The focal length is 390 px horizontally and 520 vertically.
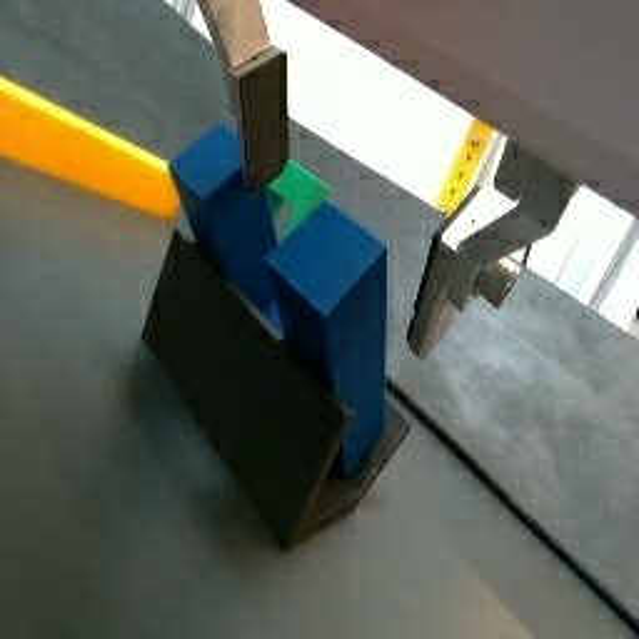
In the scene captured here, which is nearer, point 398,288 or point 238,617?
point 238,617

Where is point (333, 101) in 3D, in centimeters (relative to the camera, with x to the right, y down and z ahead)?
(3.8, -29.6, 69.5)

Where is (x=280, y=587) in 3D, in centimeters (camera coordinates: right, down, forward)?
(-1.1, 6.9, 13.5)

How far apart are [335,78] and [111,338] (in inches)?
24.41

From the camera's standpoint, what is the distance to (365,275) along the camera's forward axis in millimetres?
129

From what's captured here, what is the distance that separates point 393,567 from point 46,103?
0.360 m

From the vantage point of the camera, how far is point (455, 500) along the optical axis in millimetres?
268

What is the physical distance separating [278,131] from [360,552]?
139 millimetres

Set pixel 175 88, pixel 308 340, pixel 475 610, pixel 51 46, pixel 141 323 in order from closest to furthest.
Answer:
pixel 308 340
pixel 475 610
pixel 141 323
pixel 51 46
pixel 175 88

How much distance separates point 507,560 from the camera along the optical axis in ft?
0.797

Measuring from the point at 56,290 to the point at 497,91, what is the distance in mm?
210

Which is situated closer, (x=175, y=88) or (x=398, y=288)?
(x=398, y=288)

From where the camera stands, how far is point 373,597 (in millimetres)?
155

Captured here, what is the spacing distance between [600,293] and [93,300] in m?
0.509

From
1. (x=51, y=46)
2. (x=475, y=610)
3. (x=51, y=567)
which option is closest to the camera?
(x=51, y=567)

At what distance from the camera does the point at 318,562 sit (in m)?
0.154

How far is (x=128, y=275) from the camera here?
0.838ft

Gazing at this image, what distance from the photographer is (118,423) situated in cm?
15.2

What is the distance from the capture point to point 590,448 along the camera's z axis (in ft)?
1.065

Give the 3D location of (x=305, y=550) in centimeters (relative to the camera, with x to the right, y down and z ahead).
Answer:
(-0.2, 6.8, 15.5)

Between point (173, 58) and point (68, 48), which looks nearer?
point (68, 48)

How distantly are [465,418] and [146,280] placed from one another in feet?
0.907

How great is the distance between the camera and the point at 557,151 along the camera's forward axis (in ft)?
0.201
